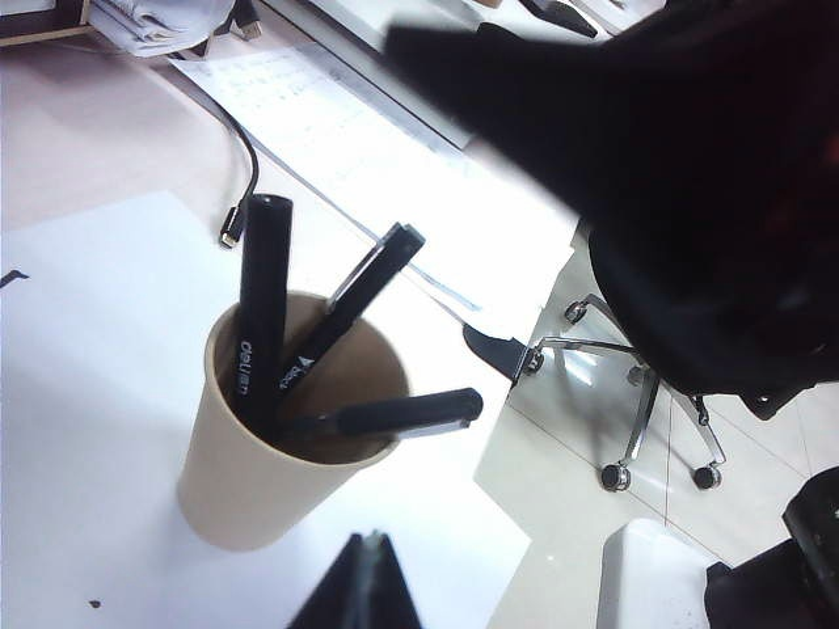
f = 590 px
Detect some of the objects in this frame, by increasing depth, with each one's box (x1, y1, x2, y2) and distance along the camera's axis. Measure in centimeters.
- office chair: [385, 0, 839, 490]; 11.5 cm
- black marker pen: [273, 388, 482, 440]; 18.9 cm
- black marker pen: [233, 194, 292, 438]; 19.8 cm
- beige cup: [177, 292, 409, 550]; 20.5 cm
- black marker pen: [277, 223, 425, 398]; 21.6 cm
- white paper sheet: [1, 193, 528, 629]; 28.0 cm
- black USB cable: [168, 52, 260, 249]; 35.8 cm
- white paper sheet: [173, 43, 576, 329]; 51.2 cm

